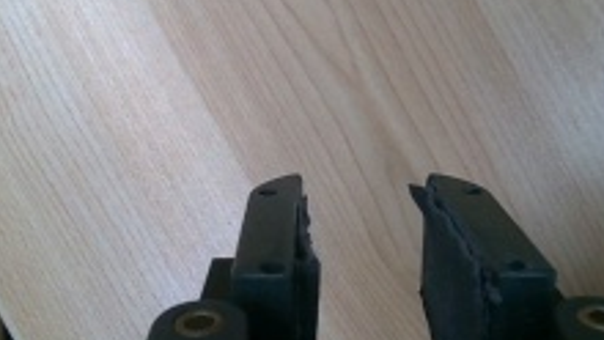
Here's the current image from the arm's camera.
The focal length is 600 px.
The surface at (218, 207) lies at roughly 16.3 cm from the camera.
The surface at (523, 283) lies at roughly 7.3 cm from the camera.
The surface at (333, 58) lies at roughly 16.0 cm from the camera.
